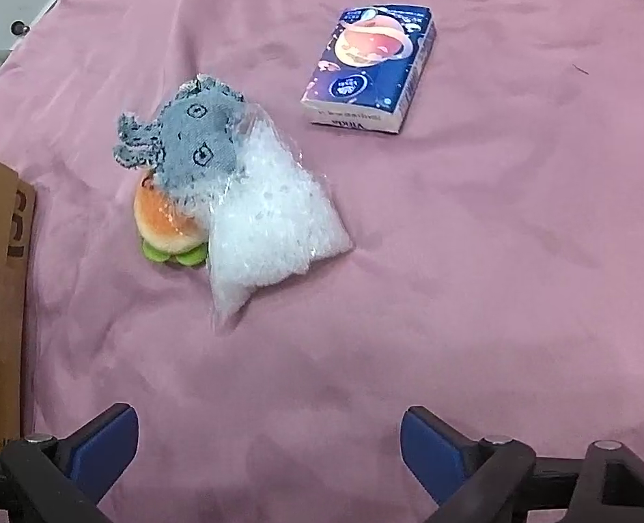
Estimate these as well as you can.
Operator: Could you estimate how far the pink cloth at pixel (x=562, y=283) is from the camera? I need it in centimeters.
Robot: 18.5
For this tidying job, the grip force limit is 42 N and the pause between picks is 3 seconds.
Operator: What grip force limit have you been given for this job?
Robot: 42 N
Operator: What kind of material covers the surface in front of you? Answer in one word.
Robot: Cloth
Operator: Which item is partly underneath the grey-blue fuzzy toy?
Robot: The burger-like toy
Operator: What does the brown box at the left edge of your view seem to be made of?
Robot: It seems to be made of cardboard.
